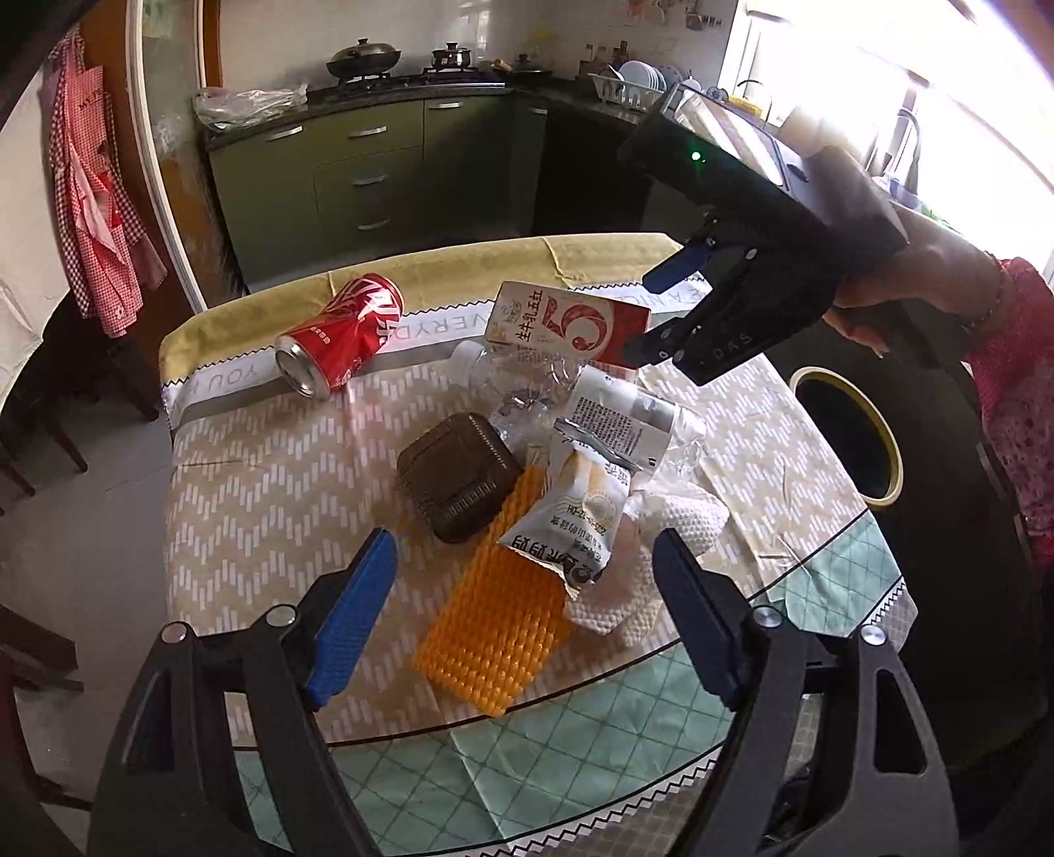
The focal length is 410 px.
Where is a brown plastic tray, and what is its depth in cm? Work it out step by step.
Position in the image: (457, 475)
Edges: (416, 508), (505, 444)
Size in the image = sqrt((505 - 416)^2 + (508 - 444)^2) = 110 px
Actual size ≈ 6.4 cm
Distance from the camera = focal length * actual size / size in the image = 410 * 6.4 / 110 = 23.9 cm
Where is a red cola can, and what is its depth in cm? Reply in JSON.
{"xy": [343, 343], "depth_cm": 27.4}
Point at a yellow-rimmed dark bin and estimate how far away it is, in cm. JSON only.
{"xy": [850, 434], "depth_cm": 47.9}
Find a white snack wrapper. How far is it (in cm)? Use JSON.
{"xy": [576, 511], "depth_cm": 18.5}
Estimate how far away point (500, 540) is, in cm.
18.2
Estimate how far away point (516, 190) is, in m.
1.56
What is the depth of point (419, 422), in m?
0.29
